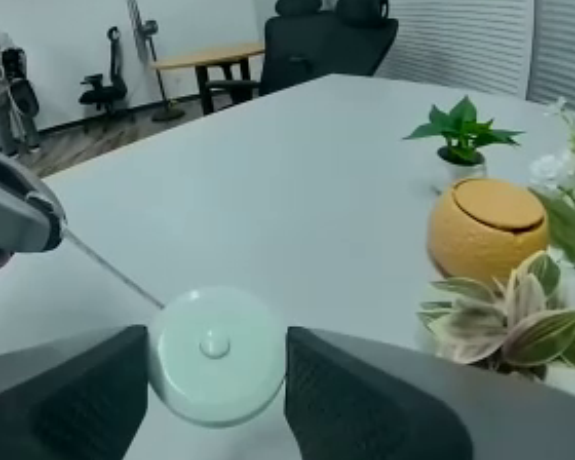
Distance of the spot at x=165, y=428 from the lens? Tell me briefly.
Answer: 0.172 m.
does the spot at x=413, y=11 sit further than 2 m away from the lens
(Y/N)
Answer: N
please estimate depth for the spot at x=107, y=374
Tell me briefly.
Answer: About 0.080 m from the camera.
